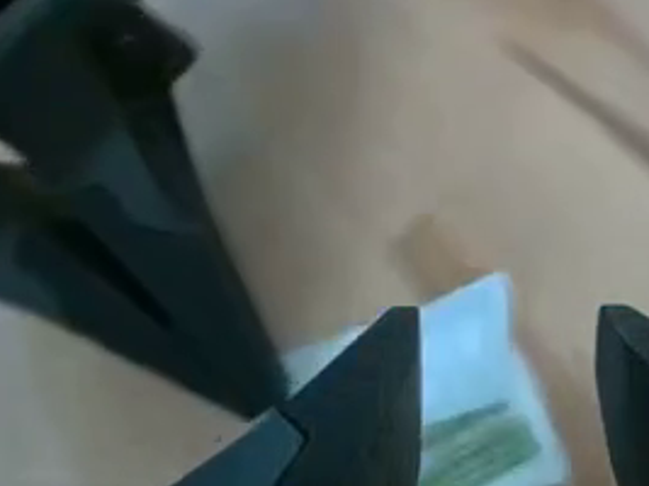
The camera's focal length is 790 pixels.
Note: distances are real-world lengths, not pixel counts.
Input: How far is pixel [149, 205] from pixel [59, 358]? Say it as you would aloud.
Output: eight centimetres
Input: How far is pixel [412, 132] from pixel [20, 336]? Say it as you would aloud.
Output: twelve centimetres
Input: How far is pixel [390, 98] from pixel [278, 156]? Say it as you would aloud.
Output: three centimetres
Input: Need depth of pixel [322, 40] from the camera. Say it as you would aloud.
Output: eighteen centimetres
Input: So how far away from us is pixel [59, 358] in this picture? Say it as you would aloud.
Output: twenty centimetres
